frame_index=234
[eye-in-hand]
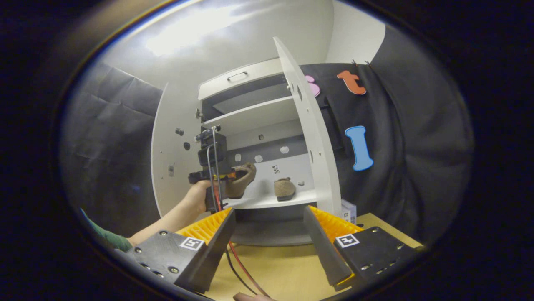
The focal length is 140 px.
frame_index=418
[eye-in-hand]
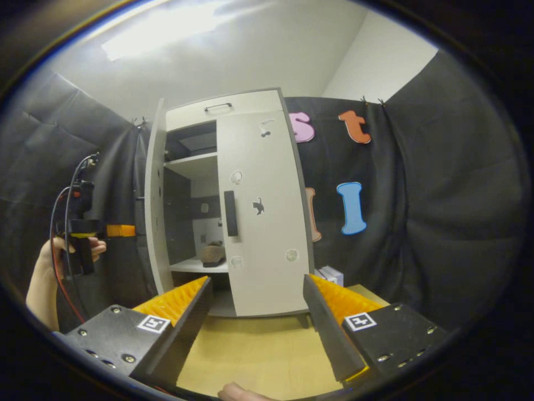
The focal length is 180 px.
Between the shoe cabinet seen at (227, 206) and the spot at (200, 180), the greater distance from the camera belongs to the spot at (200, 180).
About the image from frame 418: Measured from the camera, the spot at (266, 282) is 19.0 inches away.
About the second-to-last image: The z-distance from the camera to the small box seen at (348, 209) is 16.9 inches.
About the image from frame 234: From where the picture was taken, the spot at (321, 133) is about 8.3 inches away.
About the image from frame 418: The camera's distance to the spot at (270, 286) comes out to 18.9 inches.
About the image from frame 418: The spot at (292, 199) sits 21.3 inches from the camera.
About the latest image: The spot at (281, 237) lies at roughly 20.2 inches from the camera.
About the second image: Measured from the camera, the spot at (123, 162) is 29.6 inches away.
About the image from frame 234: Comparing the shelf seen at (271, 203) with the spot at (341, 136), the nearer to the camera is the shelf seen at (271, 203).
